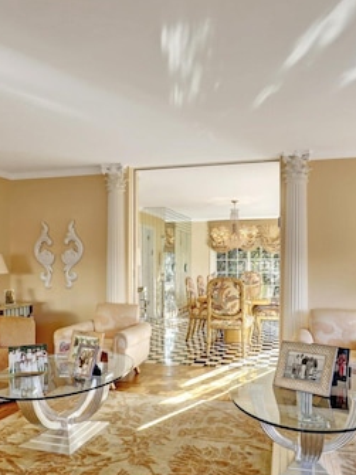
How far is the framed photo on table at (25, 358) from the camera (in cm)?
285.1
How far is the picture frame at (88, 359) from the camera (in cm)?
291.6
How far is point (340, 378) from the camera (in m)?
2.414
